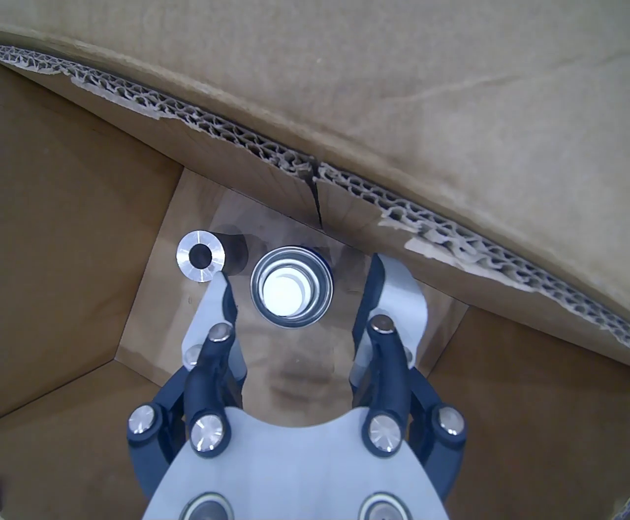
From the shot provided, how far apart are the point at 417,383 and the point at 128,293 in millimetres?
258

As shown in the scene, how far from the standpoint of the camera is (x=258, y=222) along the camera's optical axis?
0.709ft

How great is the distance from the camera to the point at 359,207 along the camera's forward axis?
7.0 centimetres

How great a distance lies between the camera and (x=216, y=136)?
0.07 metres

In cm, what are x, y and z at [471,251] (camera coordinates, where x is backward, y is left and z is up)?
(-6.1, -4.2, 0.4)

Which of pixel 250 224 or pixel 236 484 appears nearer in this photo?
pixel 236 484

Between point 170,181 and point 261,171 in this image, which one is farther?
point 170,181

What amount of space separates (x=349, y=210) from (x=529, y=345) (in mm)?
141

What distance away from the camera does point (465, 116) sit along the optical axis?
0.04 m

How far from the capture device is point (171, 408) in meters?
0.07

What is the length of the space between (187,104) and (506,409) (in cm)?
20.1

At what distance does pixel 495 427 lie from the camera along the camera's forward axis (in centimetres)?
12.9

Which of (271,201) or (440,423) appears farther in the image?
(271,201)

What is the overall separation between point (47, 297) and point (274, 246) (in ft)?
0.54

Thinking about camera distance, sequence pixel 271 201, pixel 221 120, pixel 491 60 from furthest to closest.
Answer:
pixel 271 201 → pixel 221 120 → pixel 491 60

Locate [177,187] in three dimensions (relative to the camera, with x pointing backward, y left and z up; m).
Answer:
(-0.222, 0.125, 0.074)

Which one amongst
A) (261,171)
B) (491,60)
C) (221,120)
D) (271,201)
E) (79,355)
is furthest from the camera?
(79,355)

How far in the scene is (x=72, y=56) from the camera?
0.204ft

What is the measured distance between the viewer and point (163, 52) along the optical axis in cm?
5.4

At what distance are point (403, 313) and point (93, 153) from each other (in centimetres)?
19.9

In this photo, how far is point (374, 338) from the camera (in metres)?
0.08

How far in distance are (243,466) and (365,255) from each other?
17.6cm

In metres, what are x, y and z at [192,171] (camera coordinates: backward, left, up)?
(-0.215, 0.107, 0.086)
